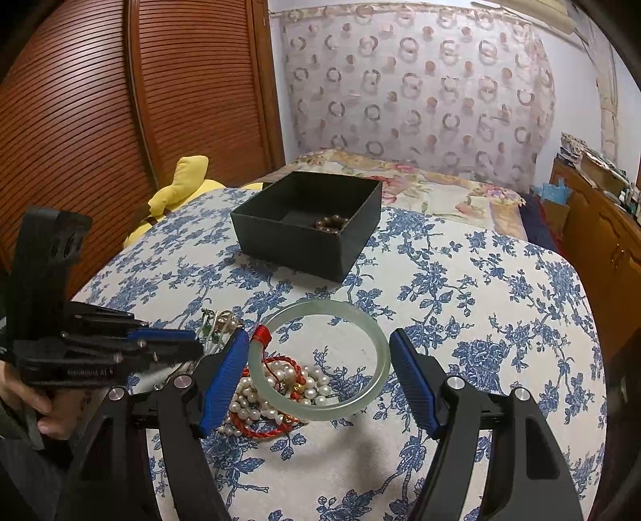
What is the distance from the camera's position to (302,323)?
20.4cm

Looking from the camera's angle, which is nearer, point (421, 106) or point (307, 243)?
point (307, 243)

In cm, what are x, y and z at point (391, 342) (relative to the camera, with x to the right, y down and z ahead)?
(3.5, 3.4, 11.1)

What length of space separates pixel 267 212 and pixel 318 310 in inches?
7.70

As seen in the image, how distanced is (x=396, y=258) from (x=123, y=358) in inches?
10.04

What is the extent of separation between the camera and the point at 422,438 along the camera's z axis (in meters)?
0.120

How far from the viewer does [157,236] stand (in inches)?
14.02

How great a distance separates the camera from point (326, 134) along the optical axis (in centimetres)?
200.9

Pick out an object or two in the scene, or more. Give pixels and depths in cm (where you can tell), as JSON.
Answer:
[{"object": "pale green jade bangle", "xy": [320, 356]}, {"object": "open black square cardboard box", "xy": [308, 224]}, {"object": "blue-and-white floral bedspread", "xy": [480, 320], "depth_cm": 18.1}, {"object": "brown beaded bracelet", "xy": [332, 223]}]

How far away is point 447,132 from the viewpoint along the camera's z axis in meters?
1.542

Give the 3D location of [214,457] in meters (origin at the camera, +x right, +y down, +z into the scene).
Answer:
(-0.070, 0.125, 0.120)

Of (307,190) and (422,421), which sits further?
(307,190)

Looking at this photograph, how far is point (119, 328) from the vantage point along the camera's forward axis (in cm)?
15.1

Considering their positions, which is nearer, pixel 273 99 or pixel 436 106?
pixel 436 106

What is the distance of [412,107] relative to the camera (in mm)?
1546

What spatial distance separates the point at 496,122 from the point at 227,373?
218.0cm

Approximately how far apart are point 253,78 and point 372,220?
128.5 centimetres

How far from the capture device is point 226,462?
11.7 centimetres
